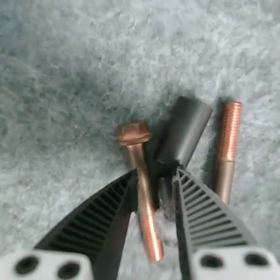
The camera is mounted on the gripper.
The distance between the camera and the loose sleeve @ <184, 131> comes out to 0.124 m.
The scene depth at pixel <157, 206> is 0.137 m.
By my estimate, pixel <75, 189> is 0.141 m from the camera.
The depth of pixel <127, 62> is 0.136 m.
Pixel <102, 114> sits 0.138 m from the camera.
